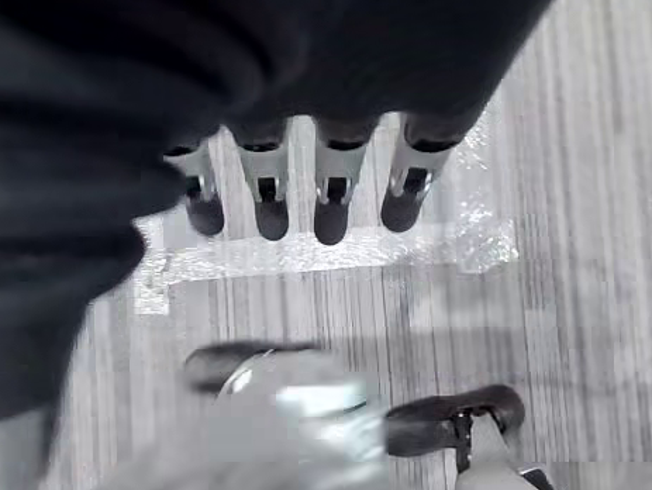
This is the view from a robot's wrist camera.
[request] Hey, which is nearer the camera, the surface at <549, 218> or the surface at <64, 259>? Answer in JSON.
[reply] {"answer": "surface at <64, 259>"}
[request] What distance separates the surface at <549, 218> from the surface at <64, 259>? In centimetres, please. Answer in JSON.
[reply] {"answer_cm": 60.4}
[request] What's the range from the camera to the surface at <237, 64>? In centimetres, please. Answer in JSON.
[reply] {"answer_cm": 6.3}
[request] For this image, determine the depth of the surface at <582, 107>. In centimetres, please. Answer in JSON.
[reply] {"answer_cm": 58.2}
